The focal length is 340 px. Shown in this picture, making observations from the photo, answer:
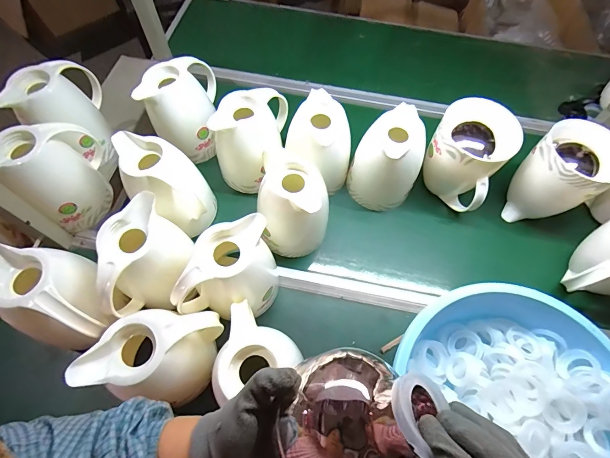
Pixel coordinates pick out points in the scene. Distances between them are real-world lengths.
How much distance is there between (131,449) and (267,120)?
57.5 centimetres

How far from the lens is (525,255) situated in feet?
2.448

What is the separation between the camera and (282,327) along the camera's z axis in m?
0.640

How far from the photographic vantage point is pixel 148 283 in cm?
55.9

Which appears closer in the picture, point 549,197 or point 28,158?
point 28,158

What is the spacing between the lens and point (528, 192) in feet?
2.352

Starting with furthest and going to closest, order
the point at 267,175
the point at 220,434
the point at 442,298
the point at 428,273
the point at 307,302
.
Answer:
1. the point at 428,273
2. the point at 307,302
3. the point at 267,175
4. the point at 442,298
5. the point at 220,434

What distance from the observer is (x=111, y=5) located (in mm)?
2094

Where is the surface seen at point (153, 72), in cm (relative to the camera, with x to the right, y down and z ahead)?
(-30.7, -31.8, 68.2)

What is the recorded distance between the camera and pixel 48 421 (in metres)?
0.329

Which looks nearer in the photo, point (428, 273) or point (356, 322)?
point (356, 322)

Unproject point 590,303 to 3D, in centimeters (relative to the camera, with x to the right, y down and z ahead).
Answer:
(61.8, 16.0, 72.5)

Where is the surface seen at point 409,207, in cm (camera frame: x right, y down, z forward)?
(25.1, -5.1, 80.6)

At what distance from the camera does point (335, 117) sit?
0.672m

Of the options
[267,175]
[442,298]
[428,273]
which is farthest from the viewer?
[428,273]

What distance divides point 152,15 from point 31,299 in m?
0.753

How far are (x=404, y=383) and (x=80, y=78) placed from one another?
866 millimetres

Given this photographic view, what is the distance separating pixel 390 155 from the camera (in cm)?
61.1

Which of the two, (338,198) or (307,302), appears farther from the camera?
(338,198)

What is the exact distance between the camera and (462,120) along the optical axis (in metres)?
0.667

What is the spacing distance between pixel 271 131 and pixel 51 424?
1.881 feet

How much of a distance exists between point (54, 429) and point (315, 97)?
2.036ft

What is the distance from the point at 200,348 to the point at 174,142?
1.523ft
